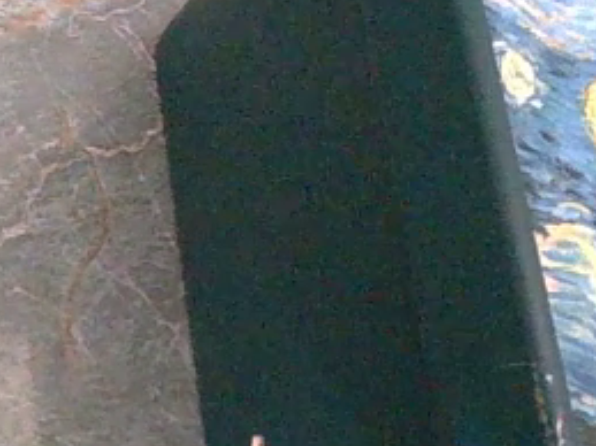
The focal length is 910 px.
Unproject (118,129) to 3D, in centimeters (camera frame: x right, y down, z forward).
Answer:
(-3.2, -1.6, 16.2)

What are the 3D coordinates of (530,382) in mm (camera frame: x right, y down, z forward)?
(23, 16, 89)

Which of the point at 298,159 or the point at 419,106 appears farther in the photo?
the point at 298,159

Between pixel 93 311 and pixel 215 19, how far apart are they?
0.172 feet

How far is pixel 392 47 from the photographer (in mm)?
111

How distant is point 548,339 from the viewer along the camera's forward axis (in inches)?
3.56

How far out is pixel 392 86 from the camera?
0.110 metres

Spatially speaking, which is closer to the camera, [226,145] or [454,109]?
[454,109]

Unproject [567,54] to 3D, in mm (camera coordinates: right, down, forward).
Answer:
(31, -19, 112)

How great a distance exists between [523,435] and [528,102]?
3.8cm

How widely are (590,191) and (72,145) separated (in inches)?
3.47

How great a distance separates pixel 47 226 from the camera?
14.7 centimetres

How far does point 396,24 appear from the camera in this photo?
111mm

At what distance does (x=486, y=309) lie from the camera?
0.094 m

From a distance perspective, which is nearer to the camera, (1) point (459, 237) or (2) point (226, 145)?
(1) point (459, 237)

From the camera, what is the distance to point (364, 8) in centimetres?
11.7

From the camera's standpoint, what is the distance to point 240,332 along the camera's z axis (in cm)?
14.1

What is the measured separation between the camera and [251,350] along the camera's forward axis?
13.8 centimetres

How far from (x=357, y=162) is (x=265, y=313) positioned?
0.029m

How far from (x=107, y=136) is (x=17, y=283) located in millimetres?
33
